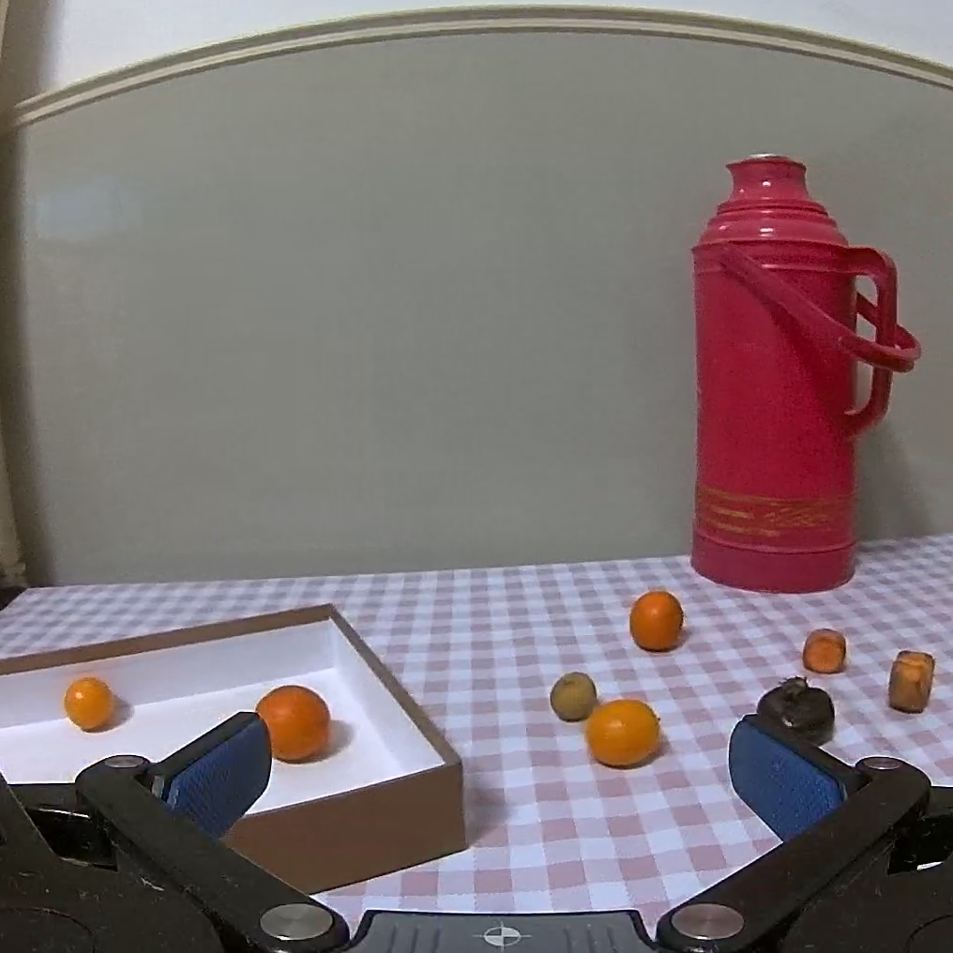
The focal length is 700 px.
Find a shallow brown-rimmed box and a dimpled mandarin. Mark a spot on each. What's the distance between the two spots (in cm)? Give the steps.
Shallow brown-rimmed box: pixel (374, 806), depth ≈ 25.0 cm
Dimpled mandarin: pixel (625, 725), depth ≈ 32.5 cm
Difference across the image ≈ 10.8 cm
Depth difference = 32.5 - 25.0 = 7.5 cm
Straight-line distance = √(difference across the image² + depth difference²) = √(10.8² + 7.5²) = 13.1 cm
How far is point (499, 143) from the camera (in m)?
0.579
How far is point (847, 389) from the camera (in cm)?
50.4
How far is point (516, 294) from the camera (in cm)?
61.9
